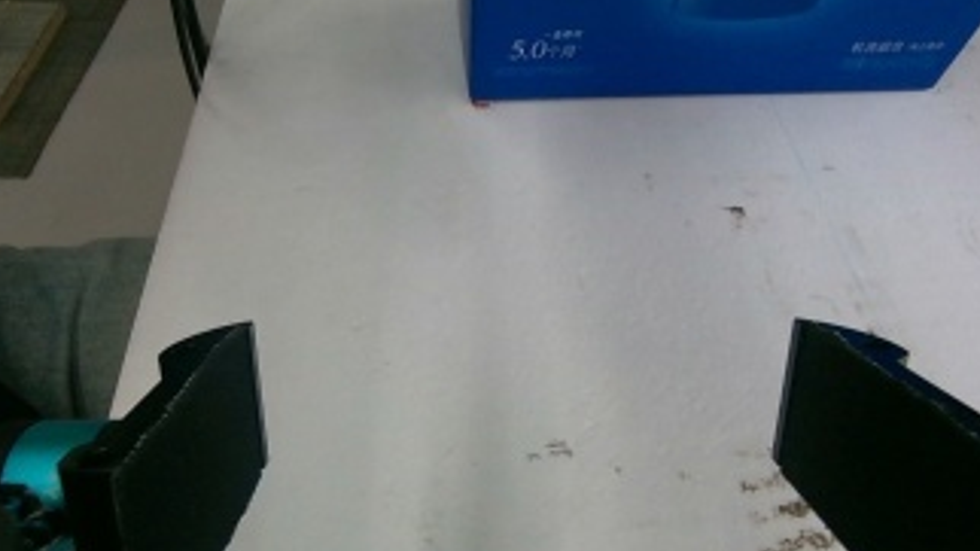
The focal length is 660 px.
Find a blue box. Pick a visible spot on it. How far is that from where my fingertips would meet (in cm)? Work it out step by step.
Where the fingertips would meet: at (501, 354), depth ~ 11.2 cm
Blue box: at (610, 22), depth ~ 30.6 cm
Ahead = object depth - fingertip depth = 30.6 - 11.2 = 19.4 cm
Right of the fingertips ~ 6.6 cm
Down from the fingertips ~ -14.3 cm
Total distance = sqrt(ahead**2 + right**2 + down**2) = sqrt(19.4**2 + 6.6**2 + (-14.3)**2) = 25.0 cm
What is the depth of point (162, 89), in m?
1.375
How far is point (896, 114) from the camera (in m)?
0.336
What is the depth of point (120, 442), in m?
0.067
